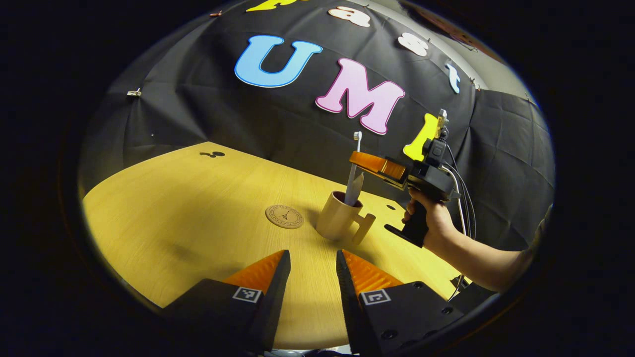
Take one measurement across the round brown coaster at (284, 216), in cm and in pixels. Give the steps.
Real span ≈ 9.1 cm
Edge pixels: (265, 211), (303, 222)
Span in the image = √((303 - 265)² + (222 - 211)²) = 40 px
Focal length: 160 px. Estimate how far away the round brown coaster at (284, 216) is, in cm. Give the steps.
Depth = focal length · real span / span in the image = 160 · 9.1 / 40 = 36.4 cm
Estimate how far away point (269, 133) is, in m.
0.632
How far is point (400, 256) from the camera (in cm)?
33.8
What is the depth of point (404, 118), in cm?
62.0
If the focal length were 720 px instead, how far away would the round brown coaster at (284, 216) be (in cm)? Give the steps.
Depth = focal length · real span / span in the image = 720 · 9.1 / 40 = 163.8 cm
